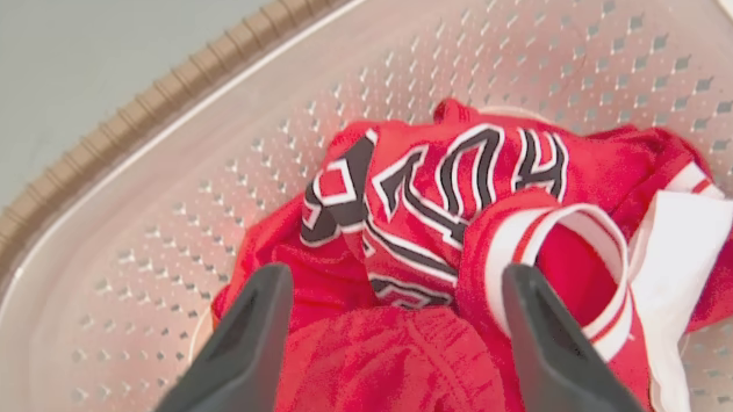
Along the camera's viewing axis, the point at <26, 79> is 34 centimetres out.
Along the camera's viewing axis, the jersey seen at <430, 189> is 21 centimetres out.
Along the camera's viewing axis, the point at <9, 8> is 36 centimetres out.
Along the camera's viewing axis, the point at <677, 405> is 21 centimetres out.
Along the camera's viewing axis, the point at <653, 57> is 23 centimetres out.
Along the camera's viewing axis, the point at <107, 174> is 18 centimetres out.
